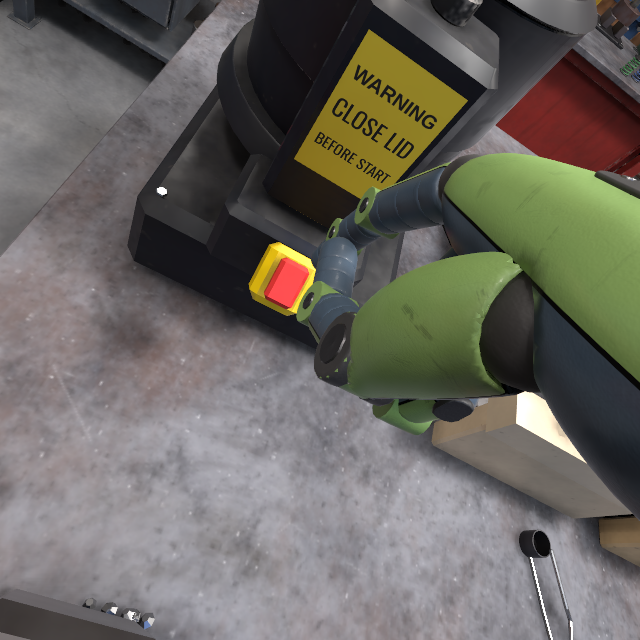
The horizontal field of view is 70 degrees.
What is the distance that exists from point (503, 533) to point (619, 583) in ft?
0.737

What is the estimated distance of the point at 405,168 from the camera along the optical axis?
0.339 metres

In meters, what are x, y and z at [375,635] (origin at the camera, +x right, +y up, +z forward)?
(0.059, -0.333, 0.482)

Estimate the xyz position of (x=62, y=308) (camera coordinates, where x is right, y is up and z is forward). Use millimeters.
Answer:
(-270, 12, 477)

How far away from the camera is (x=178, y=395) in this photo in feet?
1.621

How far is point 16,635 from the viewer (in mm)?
259

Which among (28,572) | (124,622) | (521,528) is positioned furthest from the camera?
(521,528)

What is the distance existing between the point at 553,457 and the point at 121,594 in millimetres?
472

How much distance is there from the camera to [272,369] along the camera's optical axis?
55.9 cm

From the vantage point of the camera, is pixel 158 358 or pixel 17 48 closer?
pixel 158 358

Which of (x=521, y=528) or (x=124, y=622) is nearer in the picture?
(x=124, y=622)

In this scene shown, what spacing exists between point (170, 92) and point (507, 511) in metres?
0.771

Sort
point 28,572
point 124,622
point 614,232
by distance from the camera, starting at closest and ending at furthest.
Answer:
point 614,232 < point 124,622 < point 28,572

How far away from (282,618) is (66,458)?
25.9cm

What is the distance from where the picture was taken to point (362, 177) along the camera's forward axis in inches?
13.95

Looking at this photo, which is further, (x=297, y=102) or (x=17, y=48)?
(x=17, y=48)

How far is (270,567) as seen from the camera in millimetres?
463

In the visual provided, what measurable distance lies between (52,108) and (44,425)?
1559 mm

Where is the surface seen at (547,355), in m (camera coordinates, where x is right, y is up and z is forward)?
(0.034, -0.005, 0.068)

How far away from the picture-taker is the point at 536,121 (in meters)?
2.014

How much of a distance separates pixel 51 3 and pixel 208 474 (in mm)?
2105

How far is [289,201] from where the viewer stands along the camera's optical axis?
0.393 metres

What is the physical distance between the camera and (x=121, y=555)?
1.349 ft
